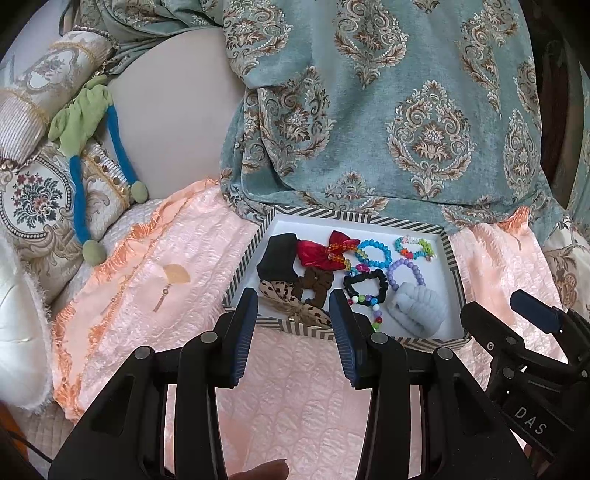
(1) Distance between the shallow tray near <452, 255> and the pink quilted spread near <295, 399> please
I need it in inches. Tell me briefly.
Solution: roughly 12.3 inches
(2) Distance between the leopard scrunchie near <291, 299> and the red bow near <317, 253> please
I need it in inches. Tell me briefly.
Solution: roughly 3.5 inches
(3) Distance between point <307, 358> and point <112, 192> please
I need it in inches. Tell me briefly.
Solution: roughly 27.4 inches
